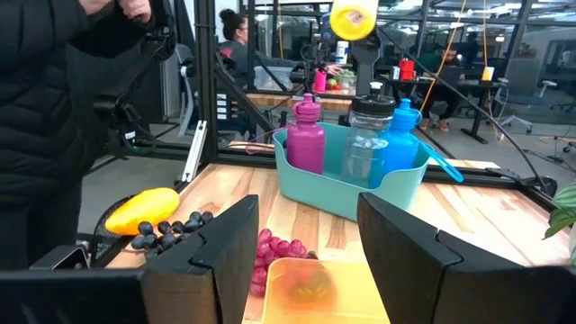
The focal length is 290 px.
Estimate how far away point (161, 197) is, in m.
0.474
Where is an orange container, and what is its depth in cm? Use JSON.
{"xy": [320, 292], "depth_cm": 31.9}
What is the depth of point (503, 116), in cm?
433.5
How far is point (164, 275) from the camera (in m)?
0.039
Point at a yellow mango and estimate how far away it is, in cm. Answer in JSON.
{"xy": [153, 205], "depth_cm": 45.6}
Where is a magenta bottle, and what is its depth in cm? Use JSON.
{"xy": [307, 135], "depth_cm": 52.6}
